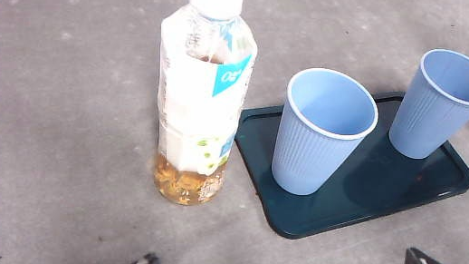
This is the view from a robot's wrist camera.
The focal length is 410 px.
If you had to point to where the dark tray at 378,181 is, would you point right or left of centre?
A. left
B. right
B. right
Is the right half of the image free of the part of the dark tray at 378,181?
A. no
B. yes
A. no
